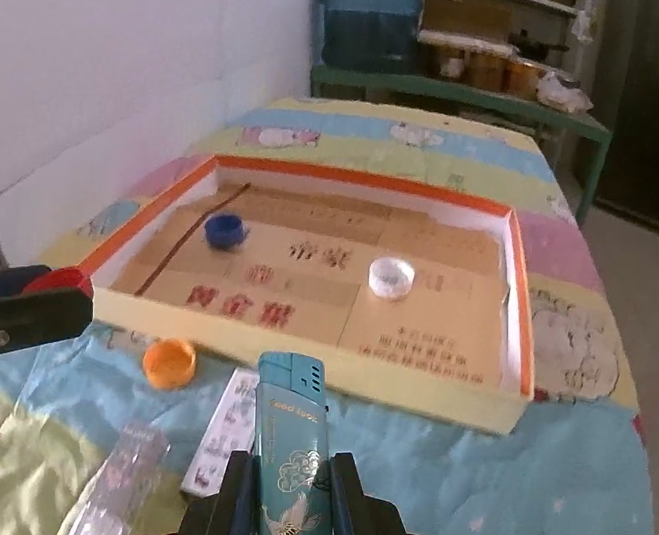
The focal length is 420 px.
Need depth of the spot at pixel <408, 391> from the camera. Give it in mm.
208 mm
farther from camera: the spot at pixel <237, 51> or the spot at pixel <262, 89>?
The spot at pixel <262, 89>
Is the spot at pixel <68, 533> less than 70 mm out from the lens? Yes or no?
No
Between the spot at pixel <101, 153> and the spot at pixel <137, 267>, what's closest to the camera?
The spot at pixel <137, 267>
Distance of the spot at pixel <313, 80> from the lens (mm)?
1068 mm
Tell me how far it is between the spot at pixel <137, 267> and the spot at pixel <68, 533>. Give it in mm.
208 mm
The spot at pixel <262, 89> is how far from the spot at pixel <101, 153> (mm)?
456 mm
